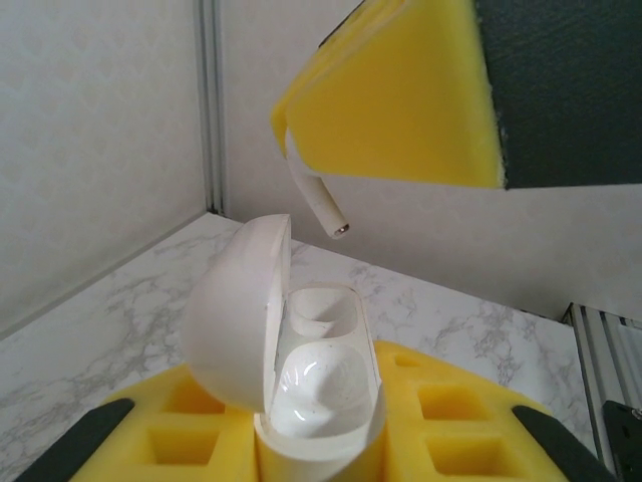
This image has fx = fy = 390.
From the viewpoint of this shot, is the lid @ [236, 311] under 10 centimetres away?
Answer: yes
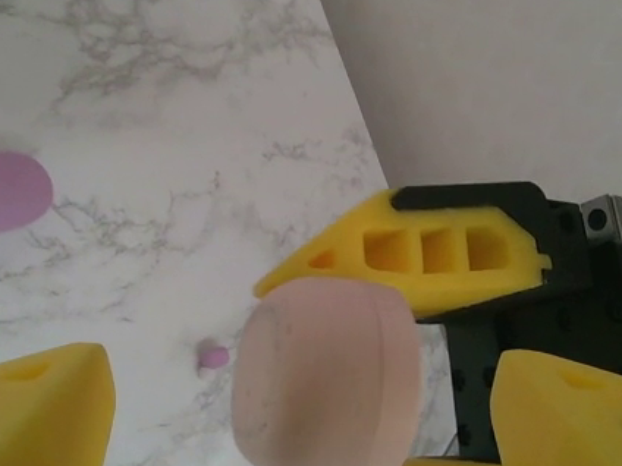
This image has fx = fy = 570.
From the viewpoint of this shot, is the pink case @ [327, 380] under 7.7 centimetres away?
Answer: no
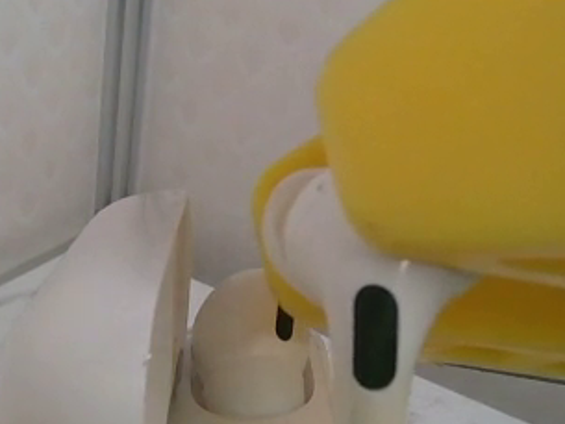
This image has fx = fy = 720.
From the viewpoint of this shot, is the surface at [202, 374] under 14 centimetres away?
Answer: yes
